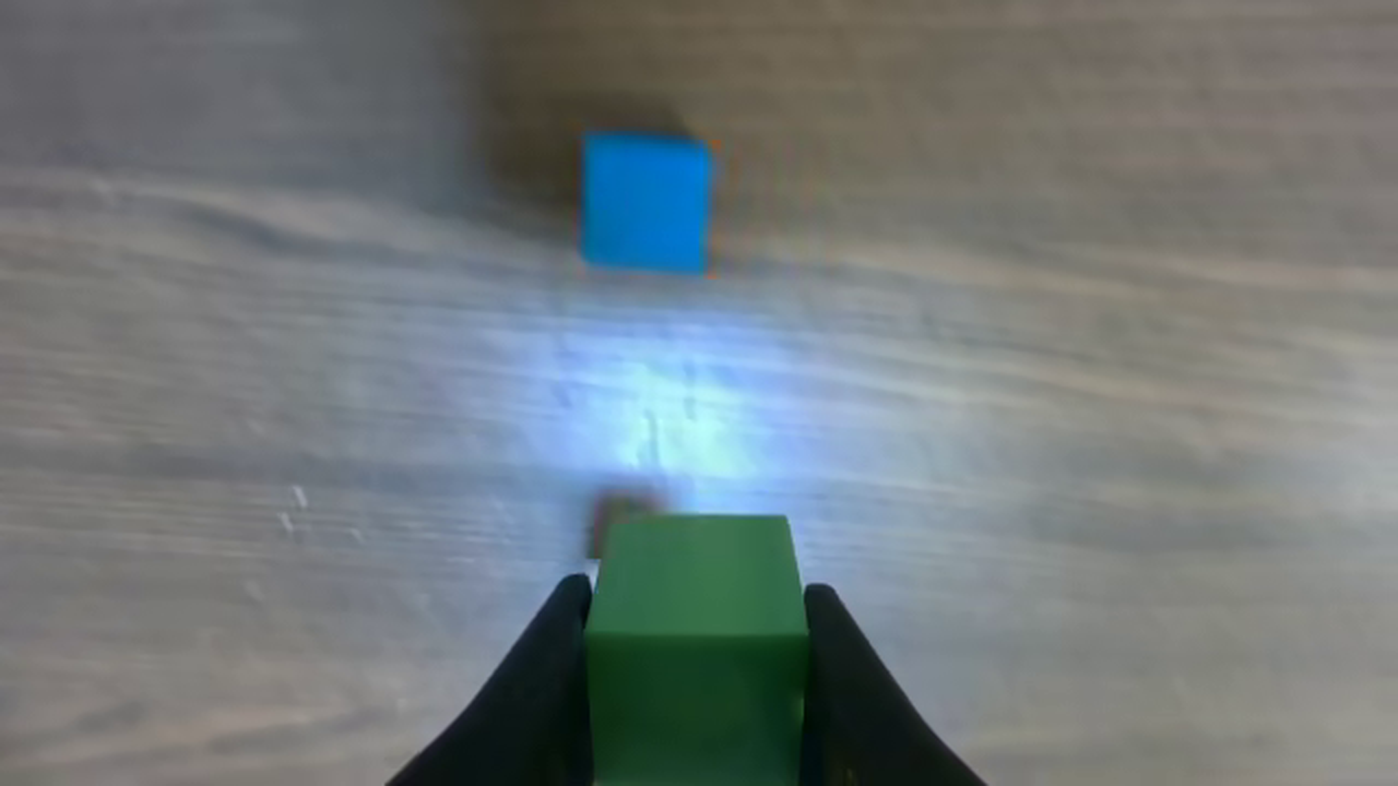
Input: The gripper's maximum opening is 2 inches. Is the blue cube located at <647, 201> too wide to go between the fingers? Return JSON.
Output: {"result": false}
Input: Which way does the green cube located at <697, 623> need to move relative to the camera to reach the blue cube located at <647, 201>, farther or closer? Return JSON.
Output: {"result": "farther"}
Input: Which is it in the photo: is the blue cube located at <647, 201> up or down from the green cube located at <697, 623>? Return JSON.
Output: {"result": "up"}
